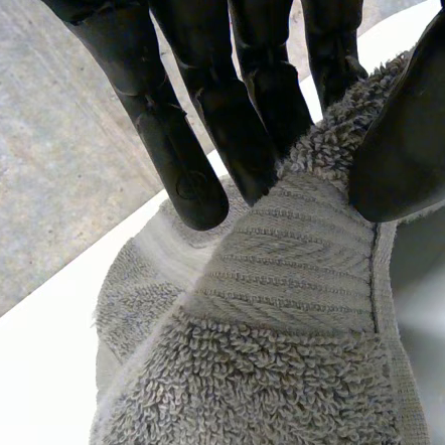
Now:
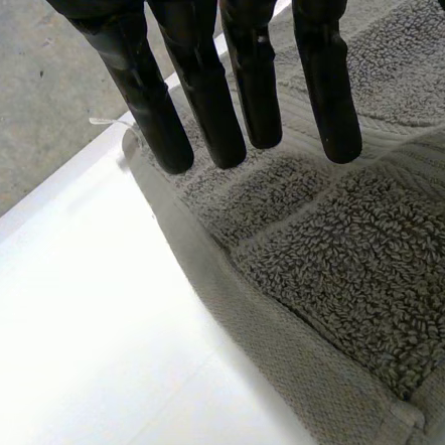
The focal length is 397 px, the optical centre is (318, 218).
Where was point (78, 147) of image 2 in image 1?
[14, 301]
